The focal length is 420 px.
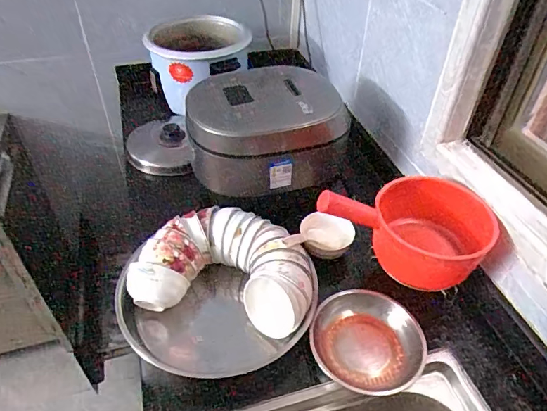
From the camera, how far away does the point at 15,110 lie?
1.390 meters

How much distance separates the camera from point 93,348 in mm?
1431

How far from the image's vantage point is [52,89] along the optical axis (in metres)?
1.383

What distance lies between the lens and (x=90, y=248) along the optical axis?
156.5cm

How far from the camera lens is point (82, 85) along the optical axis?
4.569 feet

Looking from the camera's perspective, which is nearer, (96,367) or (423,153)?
(423,153)

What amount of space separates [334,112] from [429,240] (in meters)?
0.303

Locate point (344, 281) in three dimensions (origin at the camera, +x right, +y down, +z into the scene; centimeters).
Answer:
(13.8, 14.7, 82.5)

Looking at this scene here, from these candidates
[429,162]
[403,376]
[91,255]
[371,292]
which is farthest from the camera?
[91,255]

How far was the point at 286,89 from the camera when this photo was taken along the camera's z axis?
2.781ft

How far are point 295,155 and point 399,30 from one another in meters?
0.369

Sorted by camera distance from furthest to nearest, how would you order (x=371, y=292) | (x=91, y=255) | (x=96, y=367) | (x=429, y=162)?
(x=91, y=255)
(x=96, y=367)
(x=429, y=162)
(x=371, y=292)

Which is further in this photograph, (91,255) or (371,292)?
(91,255)

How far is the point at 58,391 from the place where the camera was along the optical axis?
4.668 feet

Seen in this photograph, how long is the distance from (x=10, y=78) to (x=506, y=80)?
1401 millimetres

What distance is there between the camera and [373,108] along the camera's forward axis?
1.083 meters

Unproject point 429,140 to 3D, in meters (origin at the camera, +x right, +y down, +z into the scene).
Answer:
(0.314, -0.131, 0.853)

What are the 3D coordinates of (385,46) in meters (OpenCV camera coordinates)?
(0.255, -0.361, 0.963)

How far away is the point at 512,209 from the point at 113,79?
1.229 meters

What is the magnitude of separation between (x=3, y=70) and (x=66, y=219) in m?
0.526

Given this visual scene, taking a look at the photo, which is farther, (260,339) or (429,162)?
(429,162)

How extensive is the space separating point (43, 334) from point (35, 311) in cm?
11.4

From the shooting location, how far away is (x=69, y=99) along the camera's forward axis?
1.411 meters
